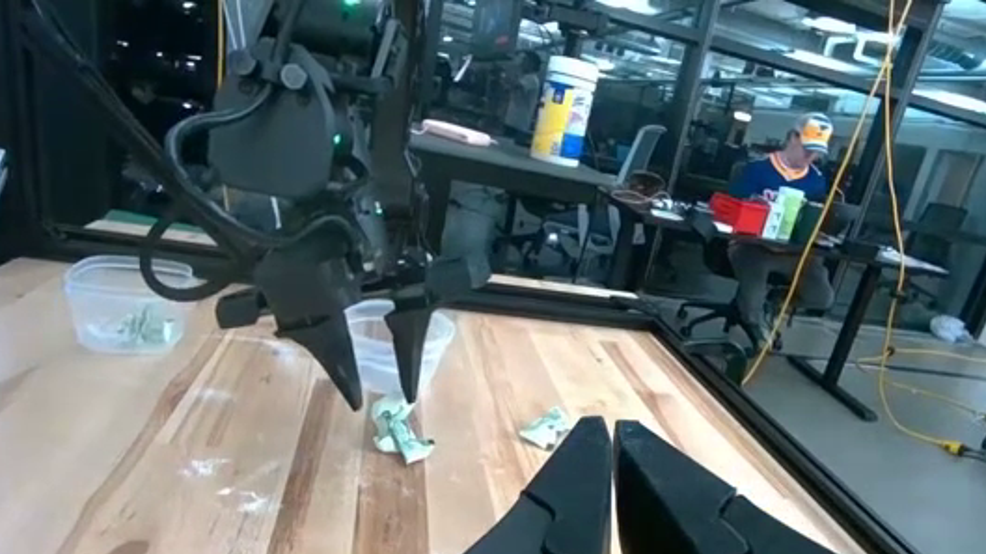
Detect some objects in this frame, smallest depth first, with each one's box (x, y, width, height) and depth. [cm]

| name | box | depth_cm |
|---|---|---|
| clear plastic container | [63, 256, 135, 98] | 46.4 |
| crumpled banknote | [371, 397, 63, 67] | 47.0 |
| crumpled banknote | [518, 407, 52, 44] | 49.6 |
| black desk | [410, 134, 205, 118] | 118.1 |
| disinfecting wipes canister | [531, 56, 67, 110] | 127.2 |
| red box | [710, 194, 60, 43] | 238.5 |
| black desk | [692, 215, 255, 207] | 275.8 |
| black desk | [602, 188, 91, 105] | 292.4 |
| office chair | [677, 213, 113, 138] | 305.7 |
| office chair | [904, 203, 63, 107] | 398.7 |

